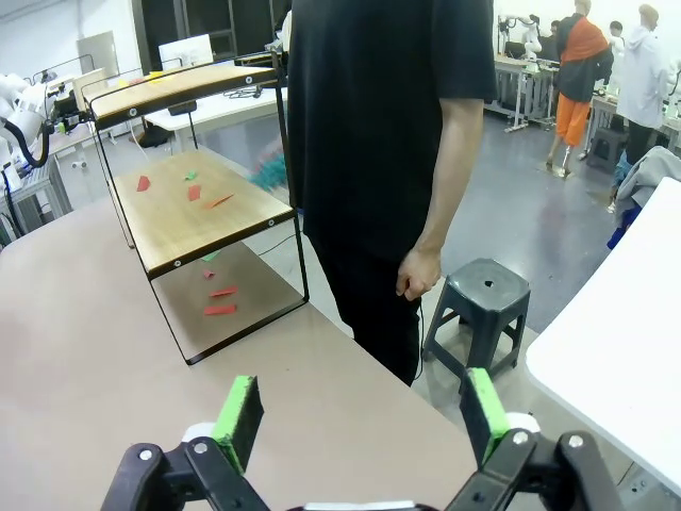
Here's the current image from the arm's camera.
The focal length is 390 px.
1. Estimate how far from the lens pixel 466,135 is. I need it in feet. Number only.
1.7
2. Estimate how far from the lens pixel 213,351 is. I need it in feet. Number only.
1.7
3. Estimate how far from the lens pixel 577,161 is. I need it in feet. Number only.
10.5
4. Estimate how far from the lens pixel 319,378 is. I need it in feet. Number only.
1.5
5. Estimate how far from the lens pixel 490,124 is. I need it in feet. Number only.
13.5
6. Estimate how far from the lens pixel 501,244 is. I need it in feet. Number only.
6.9
